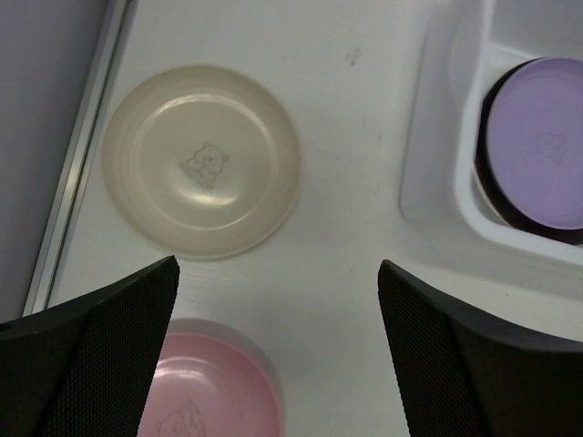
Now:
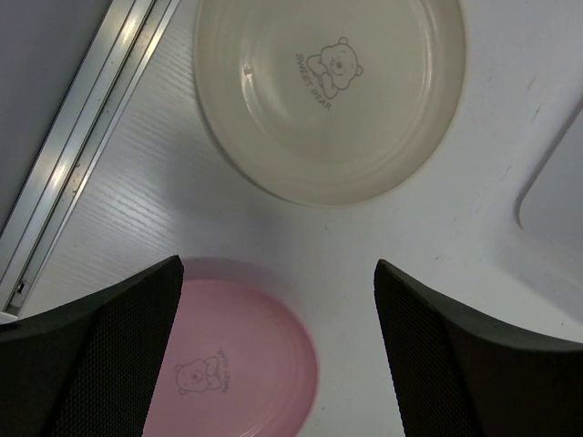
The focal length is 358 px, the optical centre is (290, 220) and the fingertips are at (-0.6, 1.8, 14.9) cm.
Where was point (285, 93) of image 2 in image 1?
[178, 189]
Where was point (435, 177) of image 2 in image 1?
[318, 208]
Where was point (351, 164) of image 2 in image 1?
[243, 219]
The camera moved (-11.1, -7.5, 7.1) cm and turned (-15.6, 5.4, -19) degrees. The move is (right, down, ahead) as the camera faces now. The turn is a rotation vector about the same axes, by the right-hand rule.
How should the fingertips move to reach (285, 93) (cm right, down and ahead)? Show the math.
Match in image 1: (178, 189)
Lens distortion: small
With the camera's turn undone = (178, 189) rotated by (15.6, -5.4, 19) degrees = (165, 38)
Disparity in x = 165 − 285 = -120 px
Pixels from centre = 165 − 290 = -125 px
Depth = (focal length × move right − pixels from centre × move ahead) ÷ disparity = (358 × (-11.1) − (-125) × 7.1) ÷ (-120) = (-3973.8 − (-887.5)) ÷ (-120) = -3086.3 ÷ (-120) = 25.7 cm
Right of the camera = (x − centre x) × depth ÷ focal length = (285 − 290) × 25.7 ÷ 358 = -0.4 cm
Down from the camera = (y − centre y) × depth ÷ focal length = (93 − 220) × 25.7 ÷ 358 = -9.1 cm
Offset = (right, down, depth) − fingertips = (-0.4, -9.1, 25.7) − (-0.6, 1.8, 14.9) = (0.2, -10.9, 10.8) cm
Would closing now pinch that exact spot? no
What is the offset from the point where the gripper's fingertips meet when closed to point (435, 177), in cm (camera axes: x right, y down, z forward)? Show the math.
Match in image 1: (318, 208)
Lens distortion: small
With the camera's turn undone = (318, 208) rotated by (15.6, -5.4, 19) degrees = (304, 114)
Disparity in x = 304 − 435 = -131 px
Pixels from centre = 304 − 290 = 14 px
Depth = (focal length × move right − pixels from centre × move ahead) ÷ disparity = (358 × (-11.1) − 14 × 7.1) ÷ (-131) = (-3973.8 − 99.4) ÷ (-131) = -4073.2 ÷ (-131) = 31.1 cm
Right of the camera ≈ 12.8 cm
Down from the camera ≈ -3.8 cm
Offset = (right, down, depth) − fingertips = (12.8, -3.8, 31.1) − (-0.6, 1.8, 14.9) = (13.4, -5.6, 16.2) cm
Would closing now pinch that exact spot? no
